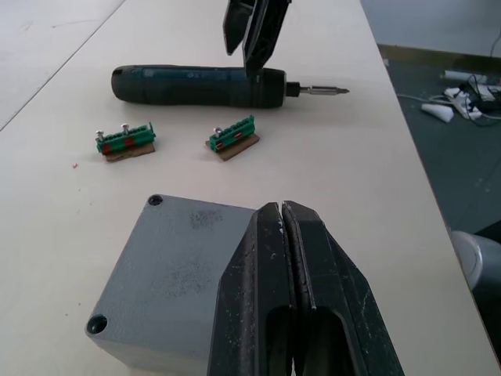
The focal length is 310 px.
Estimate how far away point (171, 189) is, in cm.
22.5
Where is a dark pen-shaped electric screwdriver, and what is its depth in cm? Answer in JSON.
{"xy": [136, 84], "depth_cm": 26.8}
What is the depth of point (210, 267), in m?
0.129
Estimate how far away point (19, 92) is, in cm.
29.0
